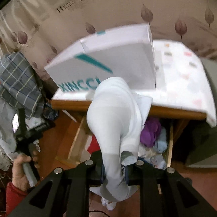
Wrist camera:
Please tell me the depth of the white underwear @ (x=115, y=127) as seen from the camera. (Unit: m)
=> Approximately 0.092 m.
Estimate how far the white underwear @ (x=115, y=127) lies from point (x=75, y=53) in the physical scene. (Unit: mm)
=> They're about 388 mm apart.
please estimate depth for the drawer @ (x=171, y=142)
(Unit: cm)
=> 26.4 cm.
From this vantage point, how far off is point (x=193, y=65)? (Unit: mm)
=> Roughly 214 mm from the viewpoint.
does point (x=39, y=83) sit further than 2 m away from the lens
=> No
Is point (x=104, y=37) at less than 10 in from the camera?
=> No
